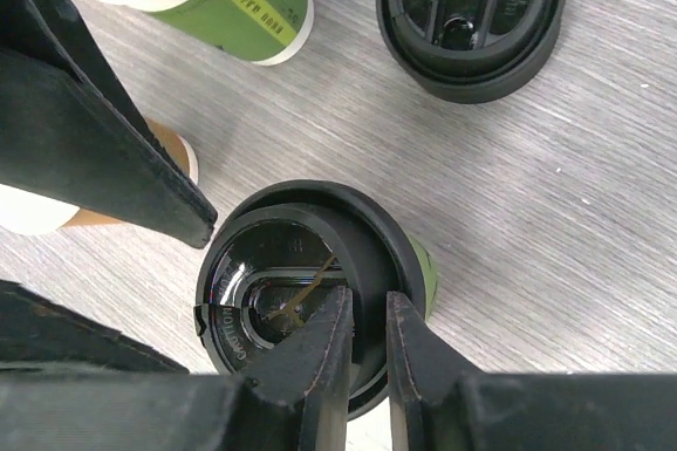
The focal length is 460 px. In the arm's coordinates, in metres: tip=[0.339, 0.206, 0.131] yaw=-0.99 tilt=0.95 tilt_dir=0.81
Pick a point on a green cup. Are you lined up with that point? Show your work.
Green cup: at (248, 11)
Going straight down, the gripper lands at: (368, 303)
Offset right in the image ≈ -0.083 m
Offset up in the image ≈ 0.140 m
Image right, in the arm's axes = (cos(yaw), sin(yaw)) = (cos(-0.99), sin(-0.99)) = (0.549, -0.836)
Image up, in the arm's axes = (-sin(yaw), cos(yaw)) = (0.836, 0.549)
Move = offset right * image right + offset up * image up = -0.083 * (0.549, -0.836) + 0.140 * (0.836, 0.549) = (0.071, 0.146) m
Goal = tip + move = (0.339, 0.206) + (0.071, 0.146) = (0.410, 0.352) m
Length of the move = sqrt(0.071^2 + 0.146^2) = 0.162 m
Lined up (within 0.02 m)? 0.162 >= 0.02, so no
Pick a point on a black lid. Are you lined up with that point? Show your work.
Black lid: at (472, 31)
Going straight down, the gripper lands at: (368, 303)
Offset right in the image ≈ 0.028 m
Offset up in the image ≈ 0.121 m
Image right, in the arm's axes = (cos(yaw), sin(yaw)) = (cos(-0.99), sin(-0.99)) = (0.549, -0.836)
Image up, in the arm's axes = (-sin(yaw), cos(yaw)) = (0.836, 0.549)
Move = offset right * image right + offset up * image up = 0.028 * (0.549, -0.836) + 0.121 * (0.836, 0.549) = (0.117, 0.043) m
Goal = tip + move = (0.339, 0.206) + (0.117, 0.043) = (0.456, 0.249) m
Length of the move = sqrt(0.117^2 + 0.043^2) = 0.125 m
Lined up (within 0.02 m)? 0.125 >= 0.02, so no
